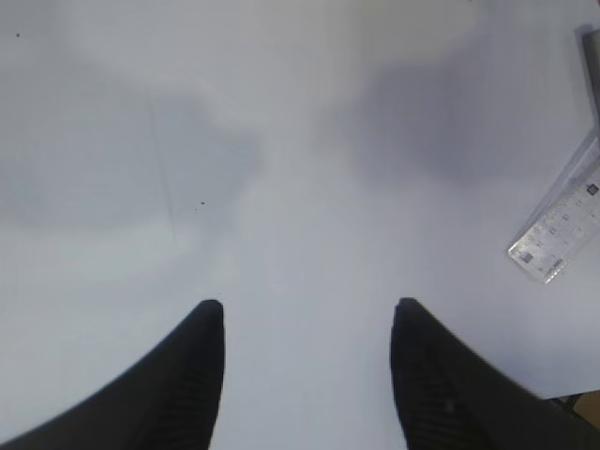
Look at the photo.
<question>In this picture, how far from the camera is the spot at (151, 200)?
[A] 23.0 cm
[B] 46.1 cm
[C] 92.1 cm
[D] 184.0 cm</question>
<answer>A</answer>
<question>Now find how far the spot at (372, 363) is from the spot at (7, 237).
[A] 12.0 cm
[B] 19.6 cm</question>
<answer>B</answer>
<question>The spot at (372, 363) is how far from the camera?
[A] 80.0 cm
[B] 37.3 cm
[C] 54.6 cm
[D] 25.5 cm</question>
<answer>D</answer>
